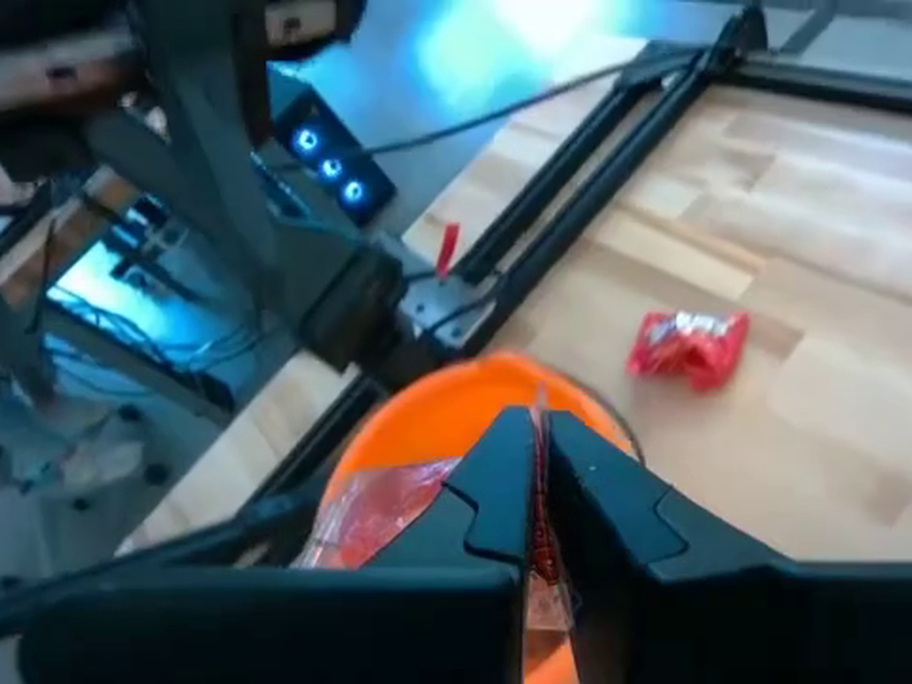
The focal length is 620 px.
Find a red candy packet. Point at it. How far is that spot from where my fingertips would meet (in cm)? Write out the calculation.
Where the fingertips would meet: pixel (549, 444), depth ≈ 10.9 cm
Red candy packet: pixel (690, 342), depth ≈ 39.3 cm
Forward = object depth - fingertip depth = 39.3 - 10.9 = 28.4 cm
Right of the fingertips ≈ 11.8 cm
Down from the fingertips ≈ -1.6 cm
Total distance = √(forward² + right² + down²) = √(28.4² + 11.8² + (-1.6)²) = 30.8 cm
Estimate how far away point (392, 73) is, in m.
2.805
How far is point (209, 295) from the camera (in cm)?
236.1
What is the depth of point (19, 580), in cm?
198.2
